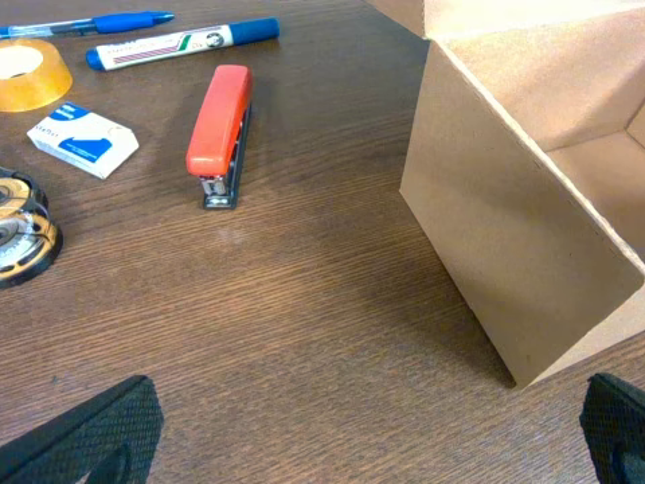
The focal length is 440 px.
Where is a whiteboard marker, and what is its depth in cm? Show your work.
Position in the image: (114, 55)
Endpoints: (88, 61), (278, 27)
Size in the image = √((278 − 88)² + (61 − 27)²) = 193 px
True size ≈ 13.7 cm
Depth = focal length × true size ÷ size in the image = 440 × 13.7 ÷ 193 = 31.2 cm
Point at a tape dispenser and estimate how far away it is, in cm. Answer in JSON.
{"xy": [4, 234], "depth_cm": 21.1}
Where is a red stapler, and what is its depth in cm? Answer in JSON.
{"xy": [217, 148], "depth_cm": 22.0}
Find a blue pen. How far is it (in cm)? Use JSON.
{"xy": [121, 22], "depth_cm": 33.0}
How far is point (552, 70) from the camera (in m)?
0.239
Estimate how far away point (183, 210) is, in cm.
24.7
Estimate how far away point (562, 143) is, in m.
0.304
